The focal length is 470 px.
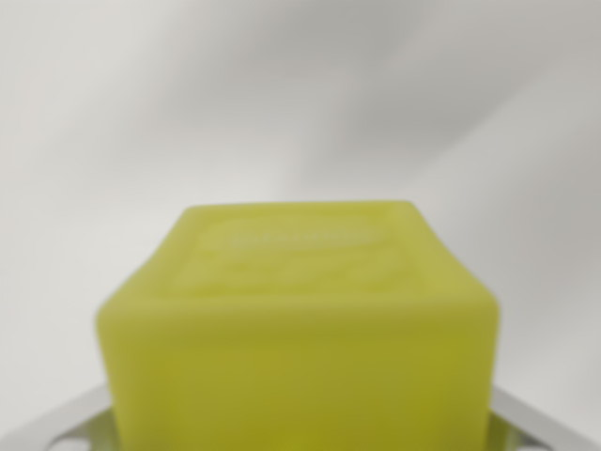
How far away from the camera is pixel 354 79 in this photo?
225 mm

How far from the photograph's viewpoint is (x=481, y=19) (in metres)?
0.217

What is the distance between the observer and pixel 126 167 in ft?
0.788

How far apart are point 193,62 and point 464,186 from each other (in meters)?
0.145

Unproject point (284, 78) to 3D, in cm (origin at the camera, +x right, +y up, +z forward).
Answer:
(-1.1, 7.0, 22.6)

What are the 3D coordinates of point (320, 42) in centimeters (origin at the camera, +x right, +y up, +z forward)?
(0.6, 8.5, 22.1)

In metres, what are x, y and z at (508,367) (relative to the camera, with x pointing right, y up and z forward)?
(0.114, -0.080, 0.272)

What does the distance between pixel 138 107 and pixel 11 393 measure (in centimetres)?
18.8

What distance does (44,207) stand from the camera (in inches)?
9.72

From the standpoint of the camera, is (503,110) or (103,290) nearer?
(503,110)

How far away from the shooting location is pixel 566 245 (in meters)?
0.250

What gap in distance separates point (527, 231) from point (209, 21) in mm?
188

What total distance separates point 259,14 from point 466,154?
0.389ft

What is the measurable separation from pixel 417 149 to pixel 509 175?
0.158 ft

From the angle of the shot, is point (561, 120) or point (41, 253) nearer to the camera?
point (561, 120)

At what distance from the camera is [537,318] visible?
263 mm

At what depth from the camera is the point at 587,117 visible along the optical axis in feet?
0.753

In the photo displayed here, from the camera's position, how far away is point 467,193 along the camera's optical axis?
242 mm

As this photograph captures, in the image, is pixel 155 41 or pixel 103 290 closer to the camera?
pixel 155 41

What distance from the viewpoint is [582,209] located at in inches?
9.59

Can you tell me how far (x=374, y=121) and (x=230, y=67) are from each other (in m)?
0.073
